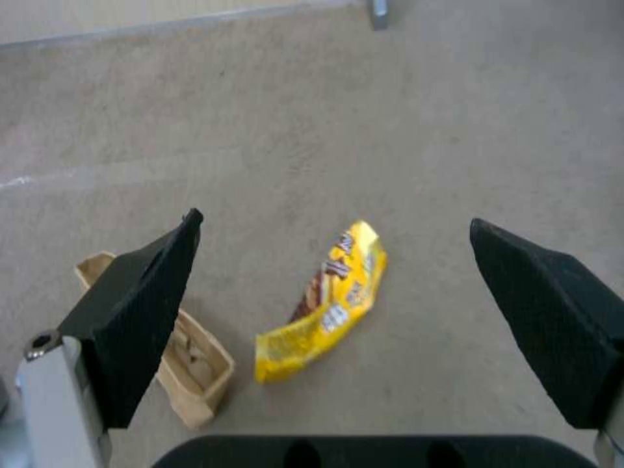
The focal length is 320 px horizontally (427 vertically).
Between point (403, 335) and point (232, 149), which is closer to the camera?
point (403, 335)

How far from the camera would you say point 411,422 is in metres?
0.323

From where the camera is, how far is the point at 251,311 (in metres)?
0.397

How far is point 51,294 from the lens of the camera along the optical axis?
42.7cm

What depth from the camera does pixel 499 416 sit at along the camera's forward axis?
32.0 centimetres

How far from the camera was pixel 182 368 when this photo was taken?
1.050ft

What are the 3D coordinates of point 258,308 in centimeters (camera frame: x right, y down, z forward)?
(-6.8, 6.7, 39.9)

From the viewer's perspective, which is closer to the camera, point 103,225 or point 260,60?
point 103,225

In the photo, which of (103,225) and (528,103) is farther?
(528,103)

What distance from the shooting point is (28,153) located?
1.928 feet

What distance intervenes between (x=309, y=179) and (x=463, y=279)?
24.9 centimetres

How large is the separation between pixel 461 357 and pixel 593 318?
0.309 meters

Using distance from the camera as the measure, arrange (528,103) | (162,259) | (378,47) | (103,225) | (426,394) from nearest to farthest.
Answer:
(162,259) → (426,394) → (103,225) → (528,103) → (378,47)

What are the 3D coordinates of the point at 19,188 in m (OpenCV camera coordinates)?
(-0.499, -0.061, 0.539)

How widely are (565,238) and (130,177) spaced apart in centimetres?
66.1

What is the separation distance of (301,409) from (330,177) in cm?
27.3

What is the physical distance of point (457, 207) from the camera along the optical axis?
18.19 inches

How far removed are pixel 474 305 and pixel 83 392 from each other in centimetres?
40.0

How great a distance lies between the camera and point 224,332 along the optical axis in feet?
1.264

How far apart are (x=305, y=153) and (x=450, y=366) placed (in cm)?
33.0

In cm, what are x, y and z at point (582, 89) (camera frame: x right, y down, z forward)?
(50.1, -20.7, 59.0)

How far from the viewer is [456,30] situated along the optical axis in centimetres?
72.7

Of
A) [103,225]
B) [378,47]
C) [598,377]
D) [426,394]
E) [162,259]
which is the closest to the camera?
[598,377]
